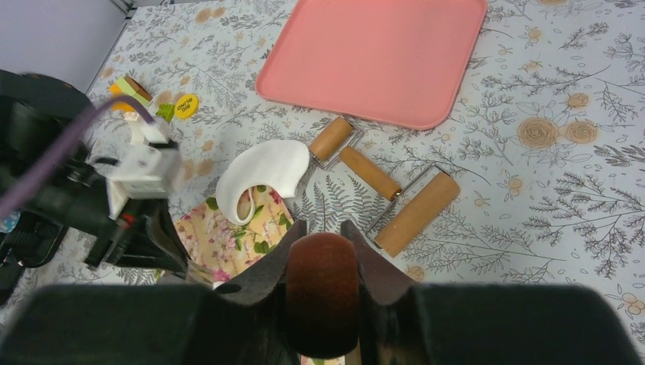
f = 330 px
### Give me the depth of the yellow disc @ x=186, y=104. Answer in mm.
583 millimeters.

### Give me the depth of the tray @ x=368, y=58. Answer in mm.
478 millimeters.

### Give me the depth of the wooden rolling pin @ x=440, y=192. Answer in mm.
353 millimeters.

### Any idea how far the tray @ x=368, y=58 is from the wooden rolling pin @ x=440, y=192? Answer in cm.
23.7 centimeters.

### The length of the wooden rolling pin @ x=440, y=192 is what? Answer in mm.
105 millimeters.

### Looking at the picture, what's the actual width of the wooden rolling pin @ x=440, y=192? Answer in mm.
31 millimeters.

